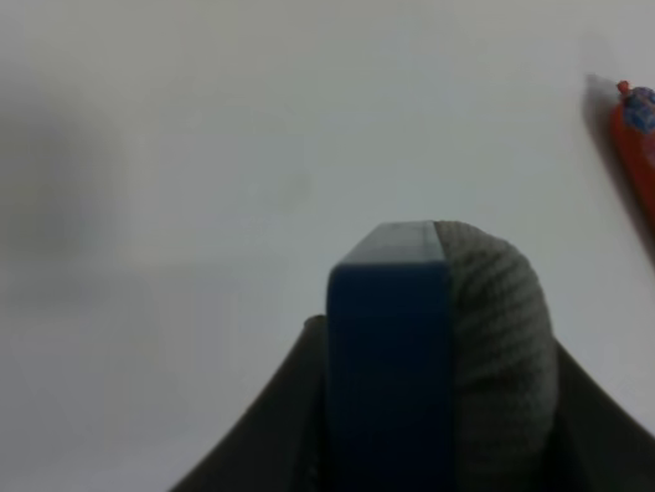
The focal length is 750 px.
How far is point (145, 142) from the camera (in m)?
0.246
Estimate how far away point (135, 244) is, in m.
0.244
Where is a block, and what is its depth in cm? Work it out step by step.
Position in the image: (441, 344)
Edges: (328, 357), (453, 356)
Span in the image = √((453 - 328)² + (357 - 356)²) = 125 px
Real span ≈ 1.4 cm
Depth = focal length × real span / span in the image = 750 × 1.4 / 125 = 8.4 cm
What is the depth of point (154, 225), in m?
0.248
